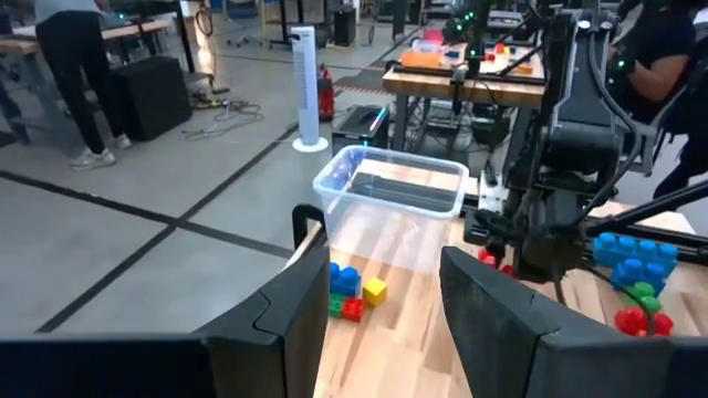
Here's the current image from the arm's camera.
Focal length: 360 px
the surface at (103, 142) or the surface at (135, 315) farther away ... The surface at (103, 142)
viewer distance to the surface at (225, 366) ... 4 cm
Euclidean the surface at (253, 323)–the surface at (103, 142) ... 383 cm
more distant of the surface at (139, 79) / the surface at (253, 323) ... The surface at (139, 79)
